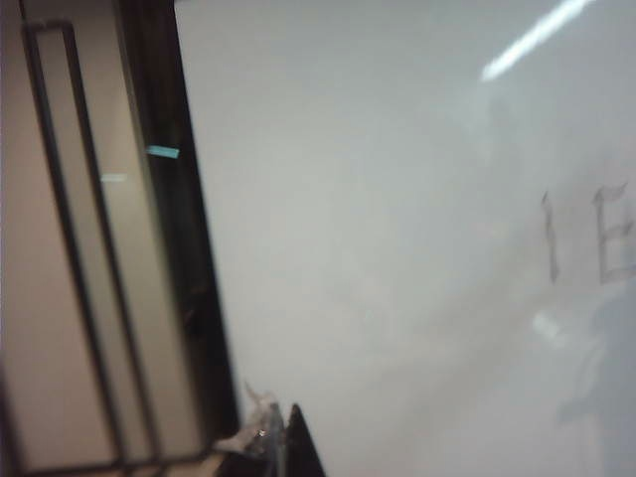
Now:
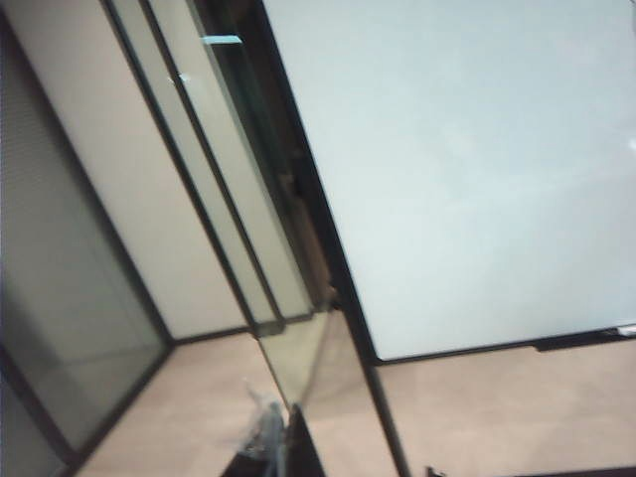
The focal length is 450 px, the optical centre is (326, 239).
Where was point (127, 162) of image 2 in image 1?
[21, 256]
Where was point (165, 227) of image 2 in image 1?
[46, 334]
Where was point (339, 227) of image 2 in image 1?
[236, 378]
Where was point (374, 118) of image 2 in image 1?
[292, 263]
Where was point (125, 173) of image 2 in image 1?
[15, 267]
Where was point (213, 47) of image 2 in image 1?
[148, 157]
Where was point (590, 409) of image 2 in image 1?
out of view
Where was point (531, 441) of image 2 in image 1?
out of view
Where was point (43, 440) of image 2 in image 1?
out of view
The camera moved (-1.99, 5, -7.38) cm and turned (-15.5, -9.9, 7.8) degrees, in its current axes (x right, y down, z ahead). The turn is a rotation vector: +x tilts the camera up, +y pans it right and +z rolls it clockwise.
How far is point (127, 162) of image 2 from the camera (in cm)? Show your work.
In image 1: (21, 256)
Lens distortion: small
Without the rotation = (21, 256) rotated by (15.5, 9.9, -7.8) degrees = (117, 170)
Parallax in x = 117 − 127 = -10 px
Pixels from centre = 117 − 326 = -209 px
Depth = (focal length × move right − pixels from centre × move ahead) ÷ parallax = (450 × (-1.99) − (-209) × (-7.38)) ÷ (-10) = (-895.5 − 1542.42) ÷ (-10) = -2437.92 ÷ (-10) = 243.8 cm
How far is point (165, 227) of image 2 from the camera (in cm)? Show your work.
In image 1: (46, 334)
Lens distortion: small
Without the rotation = (46, 334) rotated by (15.5, 9.9, -7.8) degrees = (156, 236)
Parallax in x = 156 − 165 = -9 px, too small to triangulate
Estimated depth ≈ 254.0 cm
